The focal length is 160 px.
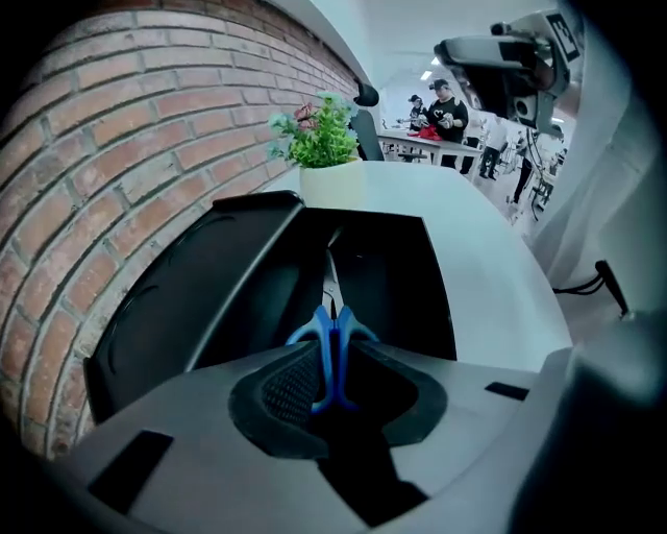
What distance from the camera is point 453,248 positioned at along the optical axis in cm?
19.2

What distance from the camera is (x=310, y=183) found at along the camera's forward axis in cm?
23.7

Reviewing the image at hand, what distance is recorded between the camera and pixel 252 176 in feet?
1.30

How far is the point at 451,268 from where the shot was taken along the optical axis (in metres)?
0.17

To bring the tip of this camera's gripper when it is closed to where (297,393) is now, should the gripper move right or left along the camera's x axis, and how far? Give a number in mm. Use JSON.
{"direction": "left", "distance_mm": 28}

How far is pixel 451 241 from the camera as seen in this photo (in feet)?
0.66

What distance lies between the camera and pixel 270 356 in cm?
6.9

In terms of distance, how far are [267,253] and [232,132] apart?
43.2 centimetres

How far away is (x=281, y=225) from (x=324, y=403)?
0.458 ft

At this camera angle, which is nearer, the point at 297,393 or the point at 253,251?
the point at 297,393

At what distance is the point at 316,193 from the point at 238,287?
20.6 cm

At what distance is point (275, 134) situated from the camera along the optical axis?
1.421 ft

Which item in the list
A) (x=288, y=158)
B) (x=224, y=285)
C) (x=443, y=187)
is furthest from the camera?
(x=443, y=187)

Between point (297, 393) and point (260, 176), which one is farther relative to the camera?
point (260, 176)

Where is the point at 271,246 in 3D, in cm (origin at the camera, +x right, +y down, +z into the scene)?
(-5.0, -1.5, 11.8)

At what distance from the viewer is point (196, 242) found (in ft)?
0.43

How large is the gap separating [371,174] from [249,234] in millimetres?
418

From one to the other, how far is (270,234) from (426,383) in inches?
5.42

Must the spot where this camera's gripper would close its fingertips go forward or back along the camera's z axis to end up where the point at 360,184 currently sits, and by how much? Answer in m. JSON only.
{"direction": "forward", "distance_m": 0.149}

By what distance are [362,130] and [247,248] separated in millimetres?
1123

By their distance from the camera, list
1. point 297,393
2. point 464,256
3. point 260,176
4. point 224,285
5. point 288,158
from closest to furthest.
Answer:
point 297,393, point 224,285, point 464,256, point 288,158, point 260,176

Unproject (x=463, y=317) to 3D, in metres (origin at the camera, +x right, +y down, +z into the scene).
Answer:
(0.131, 0.054, 0.131)

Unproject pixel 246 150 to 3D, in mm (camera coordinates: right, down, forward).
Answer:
(-249, -322, 348)

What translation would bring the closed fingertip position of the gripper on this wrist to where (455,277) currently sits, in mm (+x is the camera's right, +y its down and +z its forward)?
(138, -38, 52)

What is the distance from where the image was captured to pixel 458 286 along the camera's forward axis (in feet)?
0.51

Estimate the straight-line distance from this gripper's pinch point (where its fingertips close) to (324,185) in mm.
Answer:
221

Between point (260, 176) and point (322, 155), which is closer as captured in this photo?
point (322, 155)
